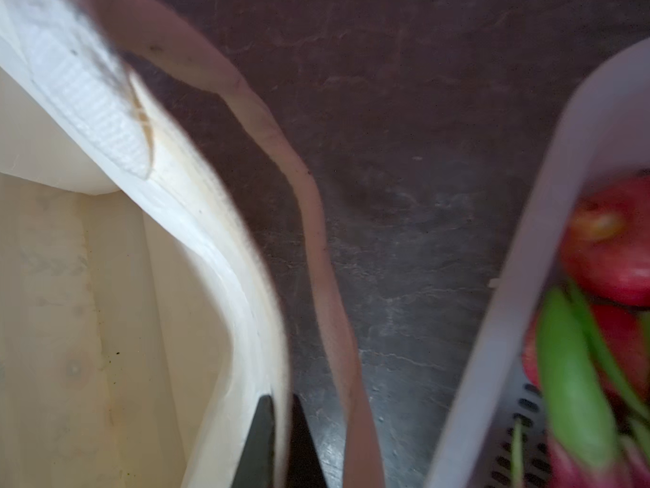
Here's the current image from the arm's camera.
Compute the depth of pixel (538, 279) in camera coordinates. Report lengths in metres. Its depth is about 0.140 metres.
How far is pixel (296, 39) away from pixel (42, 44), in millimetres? They're about 273 millimetres apart.
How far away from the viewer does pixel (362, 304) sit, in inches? Looks like 10.3 inches.
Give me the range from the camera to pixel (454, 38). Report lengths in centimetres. That's 25.3 centimetres.
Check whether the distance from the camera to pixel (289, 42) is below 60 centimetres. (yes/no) Yes
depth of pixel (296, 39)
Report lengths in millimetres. 288 millimetres from the camera.
